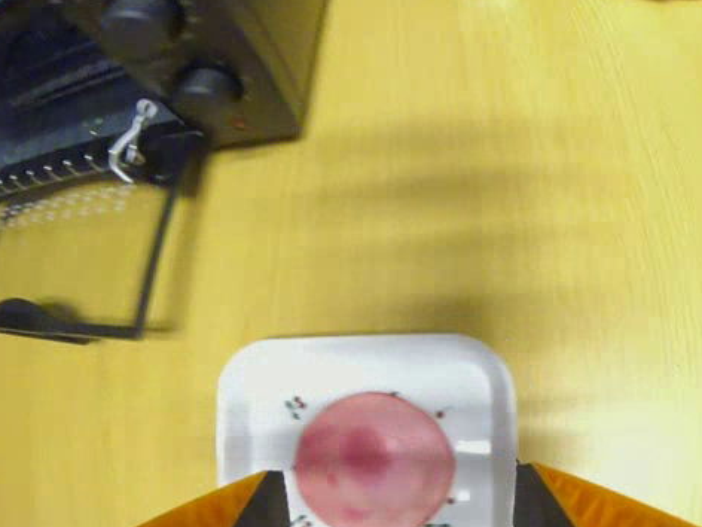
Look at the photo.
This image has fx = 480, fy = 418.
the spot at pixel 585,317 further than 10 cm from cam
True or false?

True.

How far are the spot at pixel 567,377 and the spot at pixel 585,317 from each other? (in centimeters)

3.8 cm.

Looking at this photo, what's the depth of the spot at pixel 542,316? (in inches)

9.3 in.

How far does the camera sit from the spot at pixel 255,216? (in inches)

12.2 in.

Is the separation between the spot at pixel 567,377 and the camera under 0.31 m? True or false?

True.

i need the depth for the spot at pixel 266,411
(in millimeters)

251 mm.

